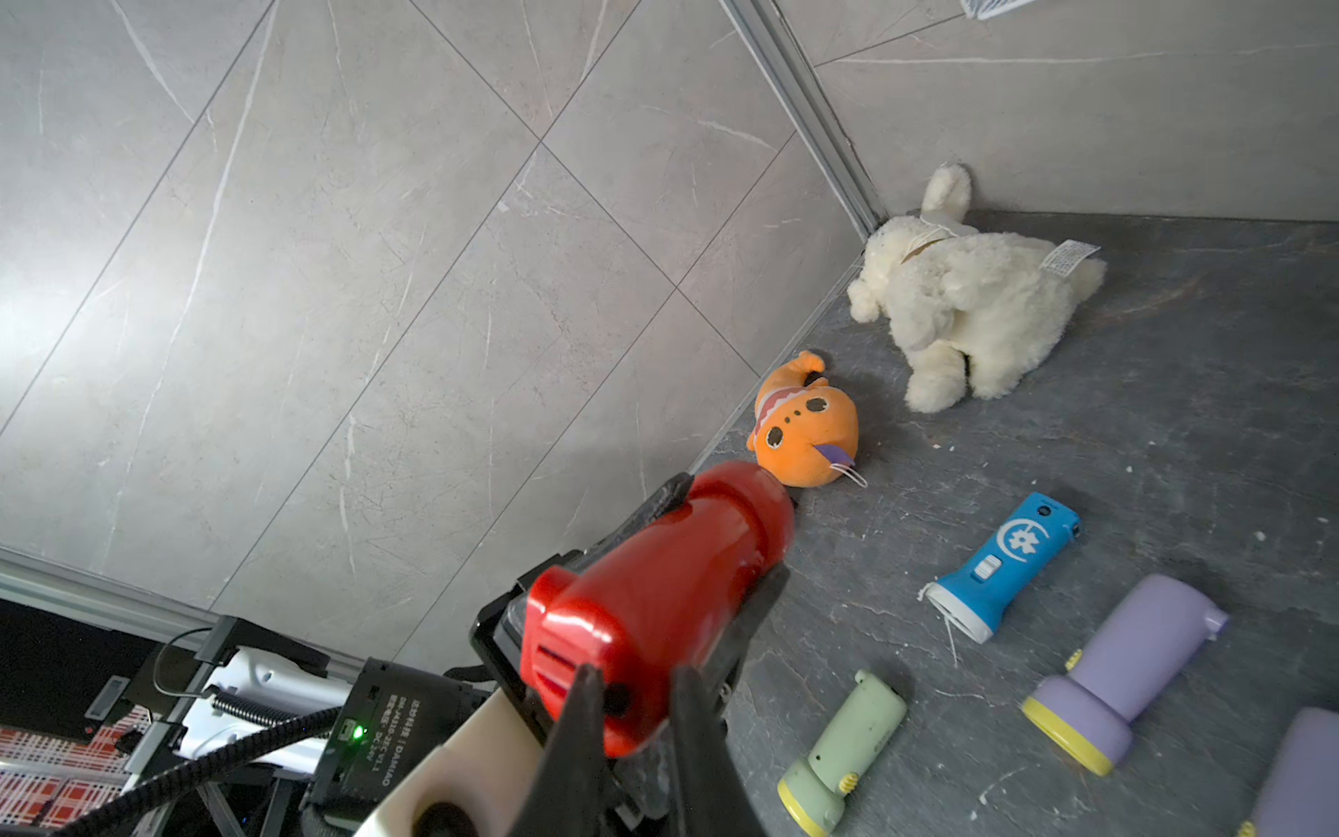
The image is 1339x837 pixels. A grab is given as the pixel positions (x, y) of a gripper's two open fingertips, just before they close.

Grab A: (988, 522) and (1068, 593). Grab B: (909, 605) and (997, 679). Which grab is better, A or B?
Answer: A

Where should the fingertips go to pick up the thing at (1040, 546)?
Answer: [[958, 547], [1056, 610]]

